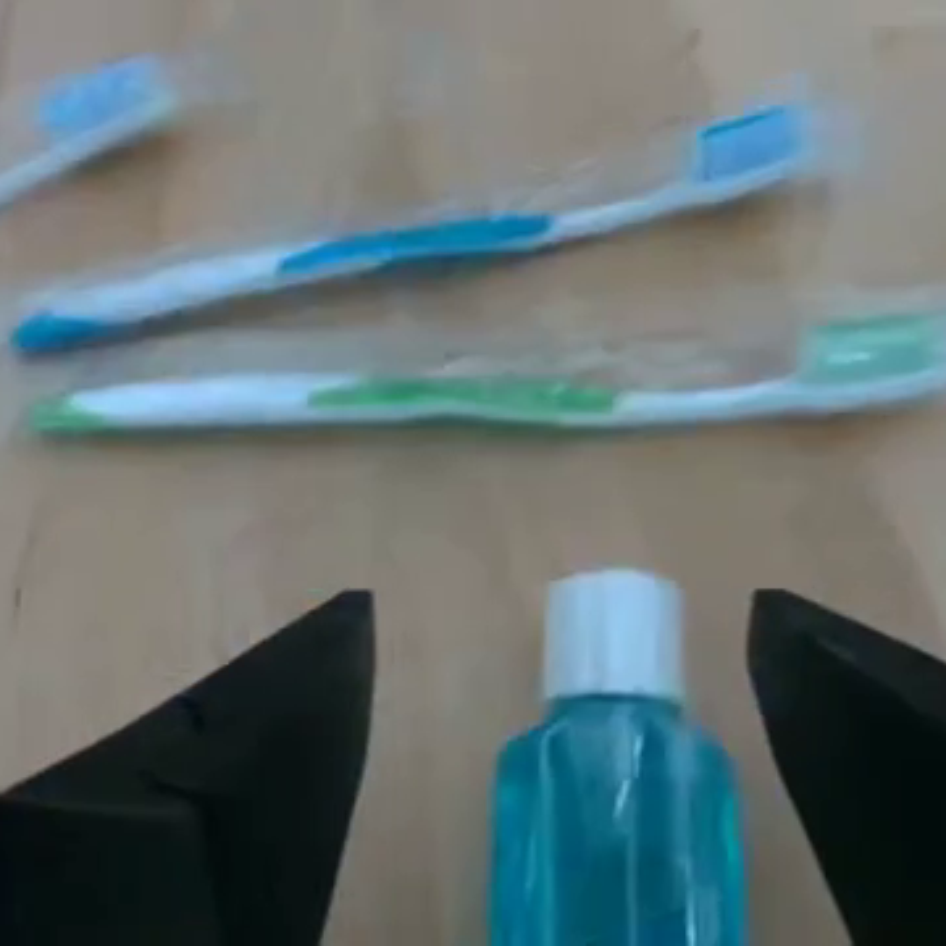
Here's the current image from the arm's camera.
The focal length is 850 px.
Prompt: What's the camera depth reading for the mouthwash bottle at pixel (613,763)? (in m) Answer in a sentence.
Response: It's roughly 0.108 m from the lens.

Prompt: How do I reposition the tool tip sideways and up or down so it's aimed at the mouthwash bottle at pixel (613,763)? (in m) Answer in a sentence.
Response: Go 0.006 m to the right and 0.016 m down.

